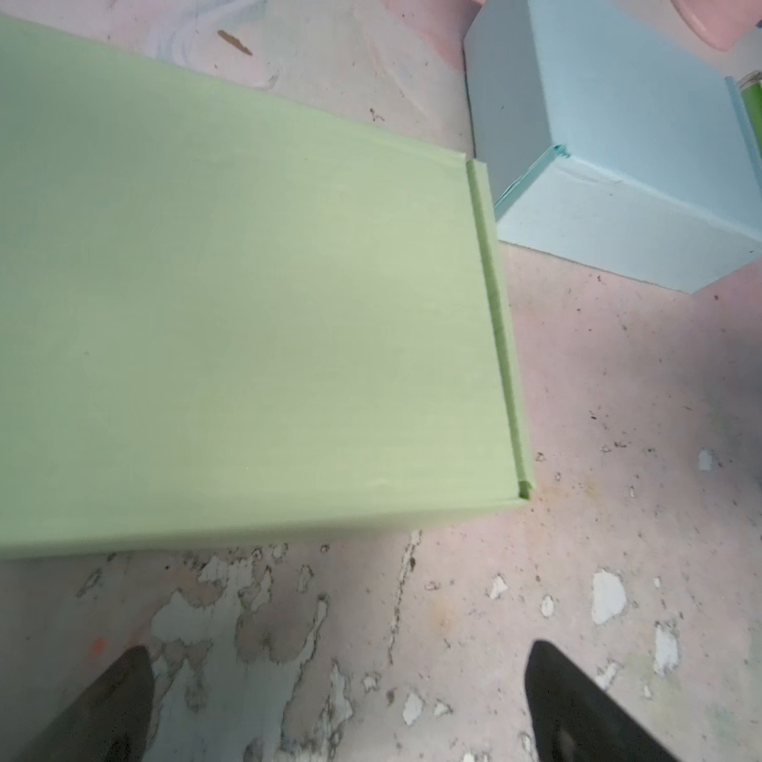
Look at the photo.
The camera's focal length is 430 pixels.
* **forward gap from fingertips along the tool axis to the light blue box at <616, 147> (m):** 0.138
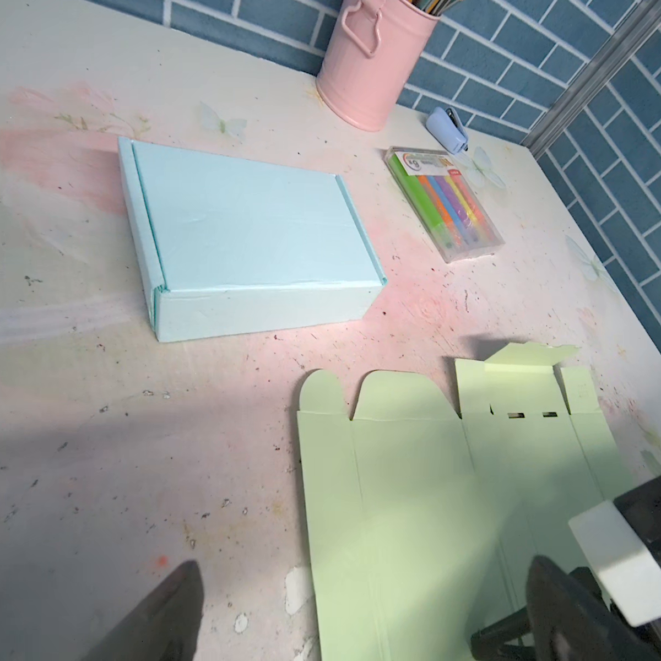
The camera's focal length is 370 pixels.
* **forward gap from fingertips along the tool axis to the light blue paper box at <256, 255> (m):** 0.172
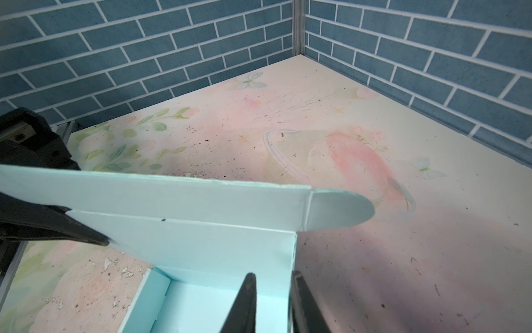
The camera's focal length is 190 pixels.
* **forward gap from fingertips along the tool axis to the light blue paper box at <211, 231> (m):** 0.027
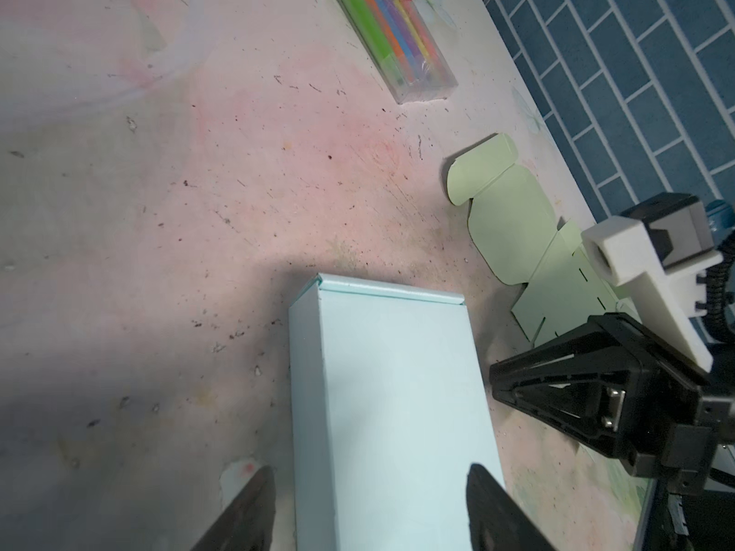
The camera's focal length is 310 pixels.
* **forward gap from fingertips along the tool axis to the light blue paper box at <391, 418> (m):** 0.043
